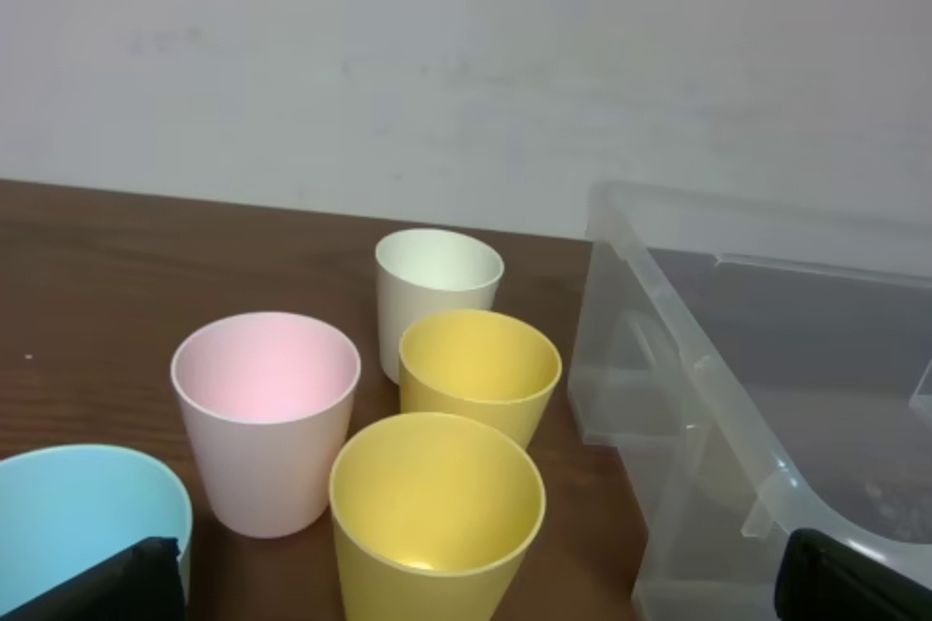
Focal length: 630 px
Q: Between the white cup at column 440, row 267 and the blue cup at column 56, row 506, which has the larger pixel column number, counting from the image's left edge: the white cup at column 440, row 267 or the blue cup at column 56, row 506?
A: the white cup
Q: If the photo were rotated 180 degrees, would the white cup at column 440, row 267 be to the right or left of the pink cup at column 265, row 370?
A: left
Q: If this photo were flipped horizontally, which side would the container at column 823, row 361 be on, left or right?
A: left
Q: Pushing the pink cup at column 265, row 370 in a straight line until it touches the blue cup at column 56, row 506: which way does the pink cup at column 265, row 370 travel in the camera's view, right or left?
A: left
